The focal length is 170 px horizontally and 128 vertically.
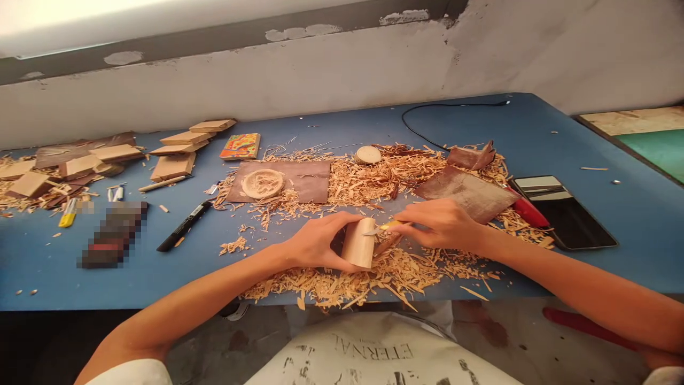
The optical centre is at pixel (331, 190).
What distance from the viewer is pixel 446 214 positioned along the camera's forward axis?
0.686ft

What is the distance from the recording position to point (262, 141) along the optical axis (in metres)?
0.47

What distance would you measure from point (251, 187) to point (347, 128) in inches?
12.73

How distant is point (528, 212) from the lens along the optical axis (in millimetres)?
276

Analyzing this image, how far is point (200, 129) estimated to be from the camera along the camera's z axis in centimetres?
46.2

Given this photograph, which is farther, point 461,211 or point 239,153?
point 239,153

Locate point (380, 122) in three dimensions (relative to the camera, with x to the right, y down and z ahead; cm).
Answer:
(13.6, -24.8, 46.4)

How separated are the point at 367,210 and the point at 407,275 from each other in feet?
0.48

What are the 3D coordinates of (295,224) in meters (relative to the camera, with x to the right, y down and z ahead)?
(-0.070, 0.086, 0.329)

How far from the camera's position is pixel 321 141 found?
44.4 centimetres

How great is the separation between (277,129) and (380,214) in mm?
429

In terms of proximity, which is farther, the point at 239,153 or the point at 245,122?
the point at 245,122

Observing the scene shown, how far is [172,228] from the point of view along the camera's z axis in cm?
35.4

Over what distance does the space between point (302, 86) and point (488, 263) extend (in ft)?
2.18

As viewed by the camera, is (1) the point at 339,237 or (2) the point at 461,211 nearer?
(2) the point at 461,211

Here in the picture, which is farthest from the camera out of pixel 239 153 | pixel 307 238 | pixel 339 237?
pixel 239 153

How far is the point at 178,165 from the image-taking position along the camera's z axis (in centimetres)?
41.9

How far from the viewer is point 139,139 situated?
0.56 meters

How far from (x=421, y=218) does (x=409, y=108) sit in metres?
0.46

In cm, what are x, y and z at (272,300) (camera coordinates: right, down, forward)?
(-9.1, 22.5, 26.1)

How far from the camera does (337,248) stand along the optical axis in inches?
11.83

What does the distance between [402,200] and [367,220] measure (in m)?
0.13

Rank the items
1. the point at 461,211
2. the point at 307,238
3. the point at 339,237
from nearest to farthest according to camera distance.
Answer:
1. the point at 461,211
2. the point at 307,238
3. the point at 339,237
